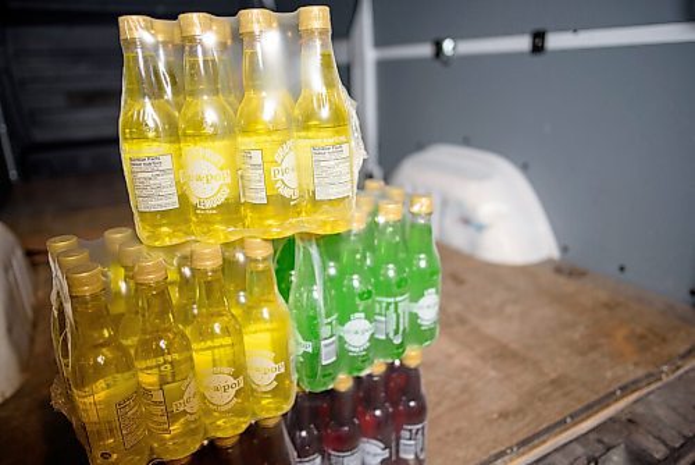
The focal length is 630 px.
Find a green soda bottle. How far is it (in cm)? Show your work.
Position in the image: (355, 301)
Edges: (355, 375), (356, 210)
Apparent span = √((356 - 355)² + (375 - 210)²) = 165 px
Physical span ≈ 19.7 cm
Depth = focal length × physical span / apparent span = 630 × 19.7 / 165 = 75.2 cm
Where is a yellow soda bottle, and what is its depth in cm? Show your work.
Position in the image: (207, 135)
Edges: (193, 13), (218, 241)
Apparent span = √((218 - 193)² + (241 - 13)²) = 229 px
Physical span ≈ 23.7 cm
Depth = focal length × physical span / apparent span = 630 × 23.7 / 229 = 65.2 cm
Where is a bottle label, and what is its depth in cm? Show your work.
Position in the image: (209, 176)
Edges: (207, 209), (209, 149)
Apparent span = √((209 - 207)² + (209 - 149)²) = 60 px
Physical span ≈ 6.2 cm
Depth = focal length × physical span / apparent span = 630 × 6.2 / 60 = 65.1 cm
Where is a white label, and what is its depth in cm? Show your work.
Position in the image: (154, 183)
Edges: (148, 156), (160, 210)
Apparent span = √((160 - 148)² + (210 - 156)²) = 55 px
Physical span ≈ 5.6 cm
Depth = focal length × physical span / apparent span = 630 × 5.6 / 55 = 64.1 cm
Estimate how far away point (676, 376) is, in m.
0.917
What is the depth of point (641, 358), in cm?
96.6
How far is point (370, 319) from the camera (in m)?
0.764
